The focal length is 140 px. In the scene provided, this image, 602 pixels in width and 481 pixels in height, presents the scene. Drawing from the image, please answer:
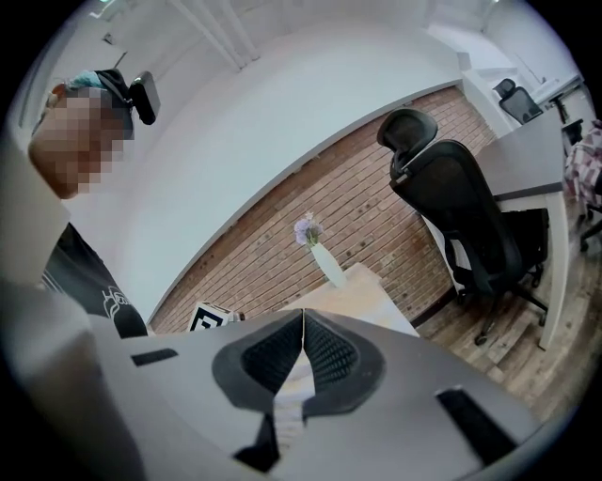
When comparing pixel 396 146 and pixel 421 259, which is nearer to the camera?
pixel 396 146

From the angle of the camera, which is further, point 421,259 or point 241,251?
point 241,251

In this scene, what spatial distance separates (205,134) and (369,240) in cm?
153.5

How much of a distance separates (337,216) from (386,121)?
0.580 meters

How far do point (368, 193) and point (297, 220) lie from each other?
0.494 metres

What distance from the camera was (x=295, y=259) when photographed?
95.9cm

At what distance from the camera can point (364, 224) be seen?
854 millimetres

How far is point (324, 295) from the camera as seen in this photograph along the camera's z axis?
0.618 metres

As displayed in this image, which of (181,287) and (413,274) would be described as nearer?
(413,274)

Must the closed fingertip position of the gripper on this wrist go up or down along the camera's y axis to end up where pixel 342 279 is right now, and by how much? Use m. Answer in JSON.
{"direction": "down", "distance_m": 0.119}

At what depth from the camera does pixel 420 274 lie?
79.2 cm

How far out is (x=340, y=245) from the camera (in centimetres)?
89.4

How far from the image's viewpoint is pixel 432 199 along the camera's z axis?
0.441m

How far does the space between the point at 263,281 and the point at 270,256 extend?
0.205m

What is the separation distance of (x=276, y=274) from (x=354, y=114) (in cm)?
121.2

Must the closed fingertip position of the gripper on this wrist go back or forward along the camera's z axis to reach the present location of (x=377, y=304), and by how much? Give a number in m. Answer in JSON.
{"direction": "forward", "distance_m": 0.215}

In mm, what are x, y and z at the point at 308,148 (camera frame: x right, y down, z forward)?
(40, -548, 770)

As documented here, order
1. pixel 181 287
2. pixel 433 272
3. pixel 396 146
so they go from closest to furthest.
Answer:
pixel 396 146
pixel 433 272
pixel 181 287

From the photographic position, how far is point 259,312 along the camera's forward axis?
1.045 metres

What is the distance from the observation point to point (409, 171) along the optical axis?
419 mm

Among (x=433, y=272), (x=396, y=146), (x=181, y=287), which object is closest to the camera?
(x=396, y=146)

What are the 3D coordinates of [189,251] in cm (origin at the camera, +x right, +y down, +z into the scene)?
(-93.4, 9.6, 99.6)

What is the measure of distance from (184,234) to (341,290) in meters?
1.253

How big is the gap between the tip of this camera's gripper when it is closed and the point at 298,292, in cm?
92.0

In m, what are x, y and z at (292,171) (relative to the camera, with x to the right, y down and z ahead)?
(-0.066, -0.443, 0.866)

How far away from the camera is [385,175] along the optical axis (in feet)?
2.655

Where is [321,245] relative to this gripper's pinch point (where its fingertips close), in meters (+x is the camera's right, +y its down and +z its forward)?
(0.089, -0.027, 0.501)
